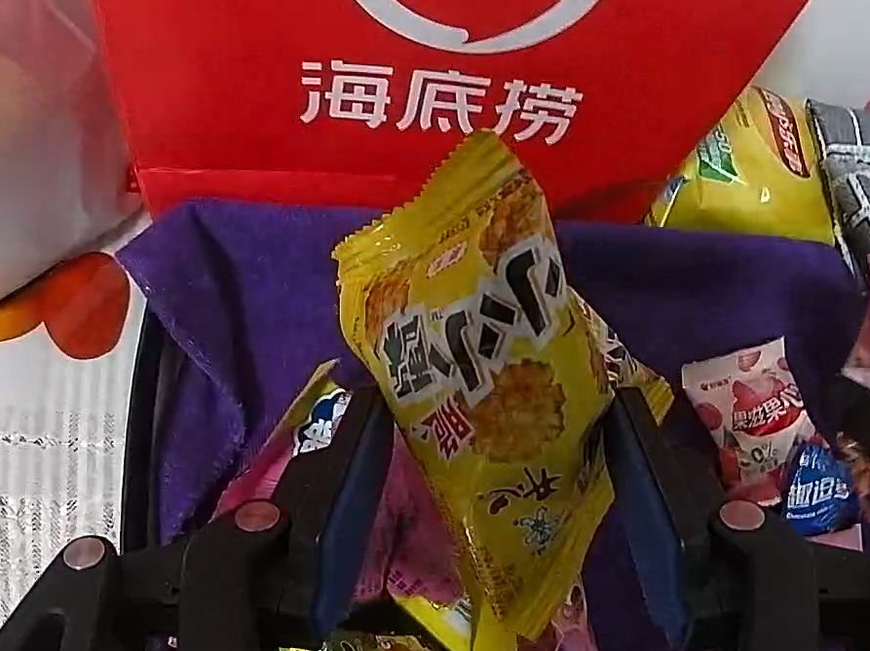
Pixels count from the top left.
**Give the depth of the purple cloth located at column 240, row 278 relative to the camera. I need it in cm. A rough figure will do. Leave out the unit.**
22

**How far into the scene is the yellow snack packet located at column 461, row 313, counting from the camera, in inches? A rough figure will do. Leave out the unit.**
4

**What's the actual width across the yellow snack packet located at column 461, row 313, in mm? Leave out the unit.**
40

